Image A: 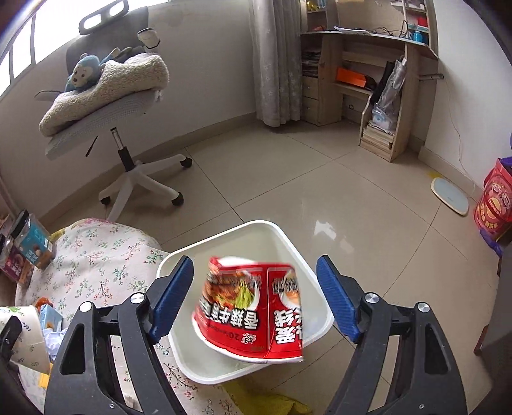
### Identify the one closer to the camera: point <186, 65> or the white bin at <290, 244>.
The white bin at <290, 244>

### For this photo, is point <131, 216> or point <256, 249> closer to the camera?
Point <256, 249>

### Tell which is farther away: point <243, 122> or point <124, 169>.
Point <243, 122>

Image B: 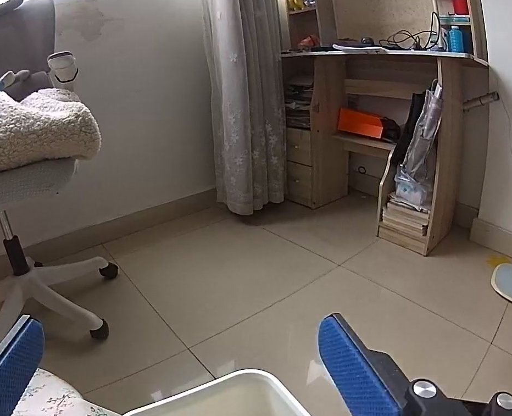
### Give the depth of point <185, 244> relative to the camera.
1.313 meters

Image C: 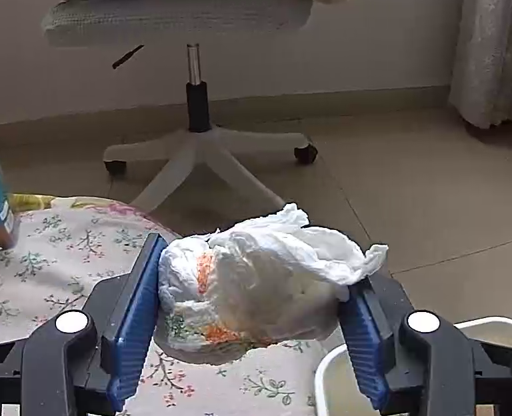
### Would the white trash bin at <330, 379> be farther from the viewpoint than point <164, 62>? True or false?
False

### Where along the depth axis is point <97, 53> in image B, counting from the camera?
1.149 meters

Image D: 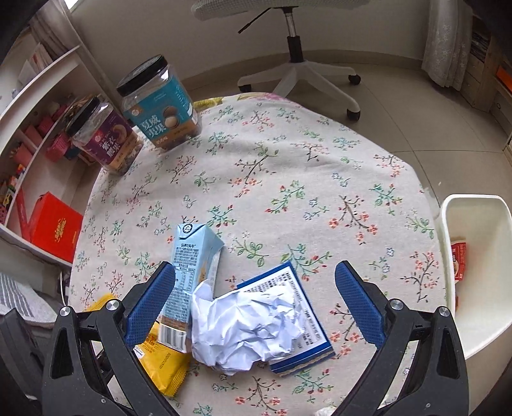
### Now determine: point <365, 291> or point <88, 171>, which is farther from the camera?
Point <88, 171>

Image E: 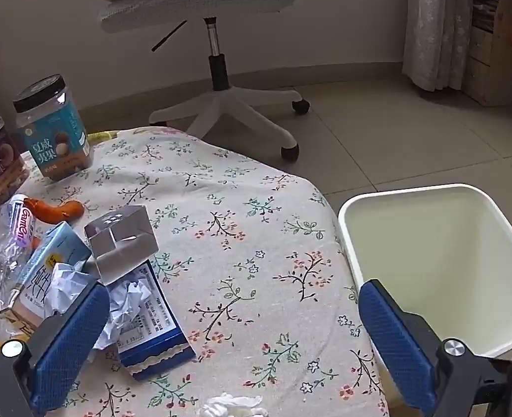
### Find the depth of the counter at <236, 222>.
0.331 meters

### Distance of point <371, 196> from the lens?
0.341 meters

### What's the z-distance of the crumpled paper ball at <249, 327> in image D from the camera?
0.138 meters

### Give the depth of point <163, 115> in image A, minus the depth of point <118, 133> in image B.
-0.227 meters

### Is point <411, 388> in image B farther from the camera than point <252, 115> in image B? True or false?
False

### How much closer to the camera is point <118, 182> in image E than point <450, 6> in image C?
0.846 meters

